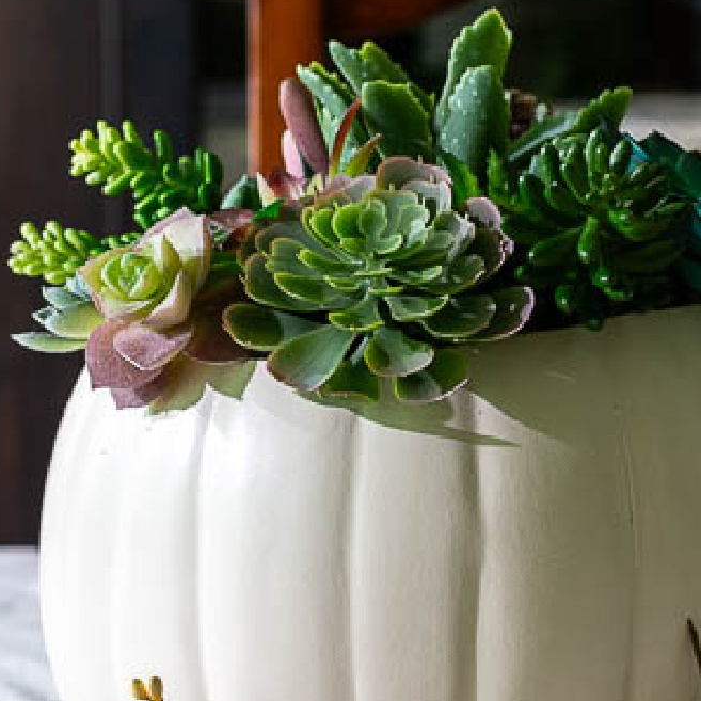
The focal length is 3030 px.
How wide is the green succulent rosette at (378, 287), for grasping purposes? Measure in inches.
3.6 inches.
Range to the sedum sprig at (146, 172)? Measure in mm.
1024 millimeters.
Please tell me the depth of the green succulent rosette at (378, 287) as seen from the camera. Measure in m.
0.955 meters.
